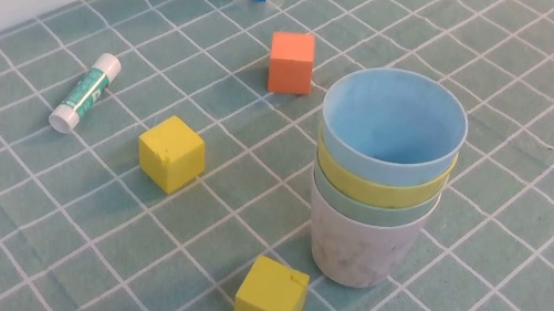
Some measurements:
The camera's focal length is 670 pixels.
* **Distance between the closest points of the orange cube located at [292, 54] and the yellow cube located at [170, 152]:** 10.5 cm
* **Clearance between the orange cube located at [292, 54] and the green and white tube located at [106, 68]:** 12.5 cm
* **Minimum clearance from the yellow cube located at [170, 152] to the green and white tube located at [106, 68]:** 6.7 cm
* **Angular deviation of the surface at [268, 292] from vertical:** 90°
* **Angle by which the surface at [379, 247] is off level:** 82°
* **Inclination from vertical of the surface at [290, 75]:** 4°
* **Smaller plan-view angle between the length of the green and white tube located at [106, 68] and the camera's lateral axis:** 68°
